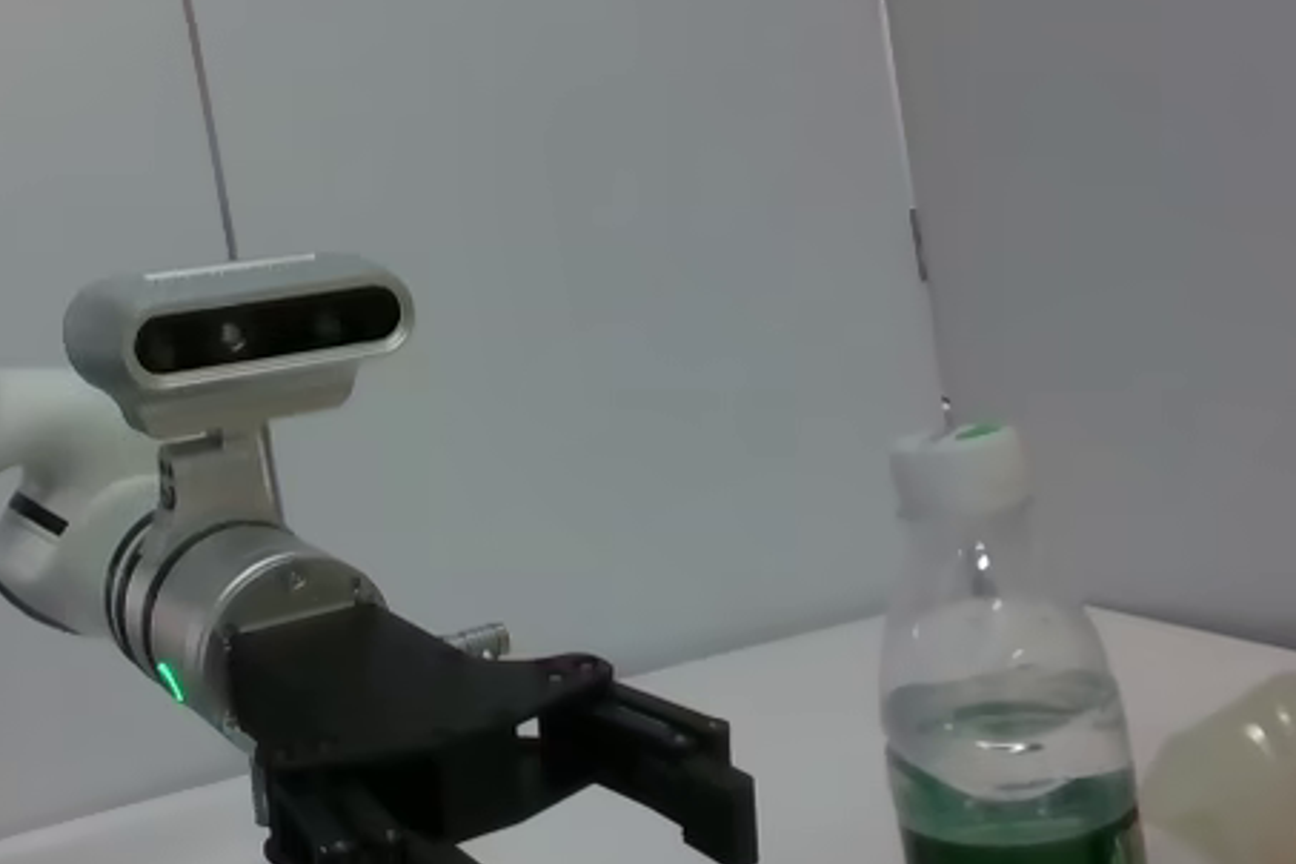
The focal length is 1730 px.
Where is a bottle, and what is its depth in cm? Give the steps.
Pixel: (1005, 756)
Edges: (888, 755), (1126, 718)
Size in the image = sqrt((1126 - 888)**2 + (755 - 718)**2) = 241 px
True size ~ 5.8 cm
Distance = focal length * true size / size in the image = 1730 * 5.8 / 241 = 41.6 cm
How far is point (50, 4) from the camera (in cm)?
84.7
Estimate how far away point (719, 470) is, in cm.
97.9
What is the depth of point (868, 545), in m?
1.010
